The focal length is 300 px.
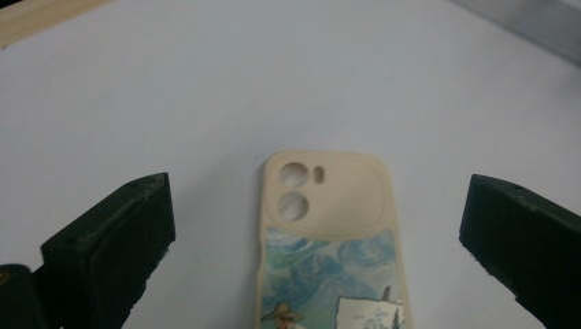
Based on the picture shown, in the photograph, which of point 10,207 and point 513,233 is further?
point 10,207

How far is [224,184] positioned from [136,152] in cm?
6.7

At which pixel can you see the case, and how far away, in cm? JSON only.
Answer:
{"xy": [329, 240], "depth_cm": 17.2}

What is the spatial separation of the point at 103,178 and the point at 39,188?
0.039 metres

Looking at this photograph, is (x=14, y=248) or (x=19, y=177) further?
(x=19, y=177)

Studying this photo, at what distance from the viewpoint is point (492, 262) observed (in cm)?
7.7

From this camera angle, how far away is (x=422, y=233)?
7.43 inches

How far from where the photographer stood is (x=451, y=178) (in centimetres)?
20.9

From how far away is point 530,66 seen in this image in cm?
27.0

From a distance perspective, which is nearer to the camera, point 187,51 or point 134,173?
point 134,173

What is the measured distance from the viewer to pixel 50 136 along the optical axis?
209 mm

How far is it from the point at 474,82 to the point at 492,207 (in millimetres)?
225

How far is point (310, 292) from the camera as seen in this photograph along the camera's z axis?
15.8cm

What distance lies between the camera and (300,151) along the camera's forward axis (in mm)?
202

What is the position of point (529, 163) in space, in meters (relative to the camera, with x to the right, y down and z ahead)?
(0.177, -0.001, 0.218)

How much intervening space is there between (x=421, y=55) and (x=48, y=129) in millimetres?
308

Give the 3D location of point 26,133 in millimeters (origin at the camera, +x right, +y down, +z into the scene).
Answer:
(-188, -22, 210)

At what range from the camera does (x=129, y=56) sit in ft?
0.822
